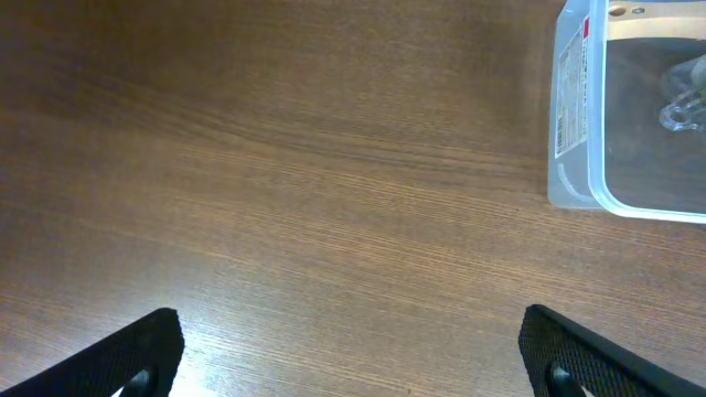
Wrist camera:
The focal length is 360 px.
Please estimate the fingertips' distance from the white label at (571, 117). Give it in metres. Roughly is fine.
=> The distance from the fingertips to the white label at (571, 117) is 0.21 m.
Is the container at (626, 158) to your left, gripper-wise? Yes or no?
=> no
After a 0.45 m push forward along its pointing axis, is the end effector still shy of the container at (626, 158)? Yes or no?
=> no
